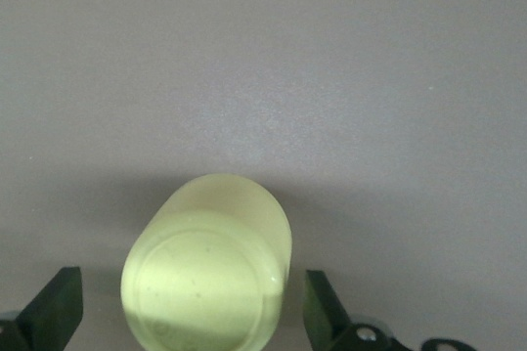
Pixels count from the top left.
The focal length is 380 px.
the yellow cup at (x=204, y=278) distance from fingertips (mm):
43
